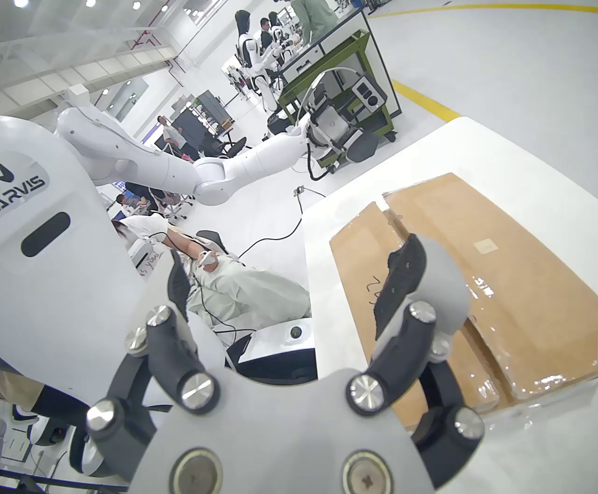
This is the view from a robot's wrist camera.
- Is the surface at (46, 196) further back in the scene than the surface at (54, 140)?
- nope
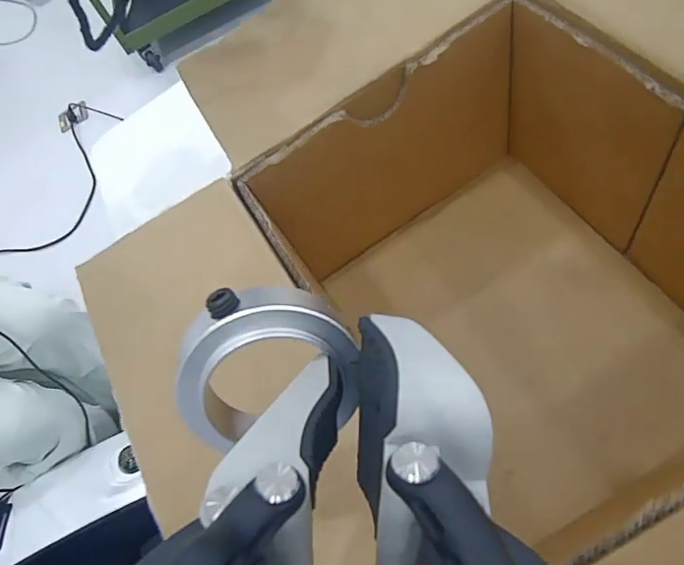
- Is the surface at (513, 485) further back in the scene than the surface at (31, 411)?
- nope
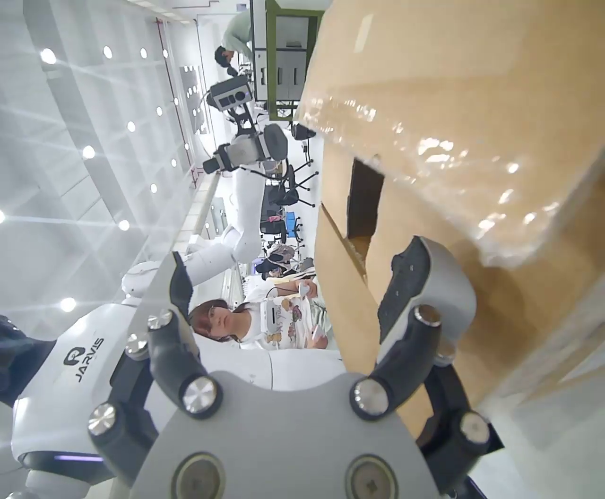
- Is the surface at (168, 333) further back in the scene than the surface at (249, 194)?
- nope
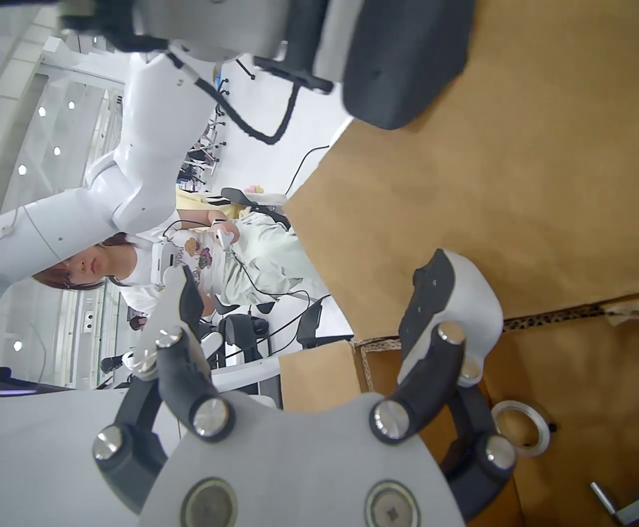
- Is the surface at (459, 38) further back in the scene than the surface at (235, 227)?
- nope
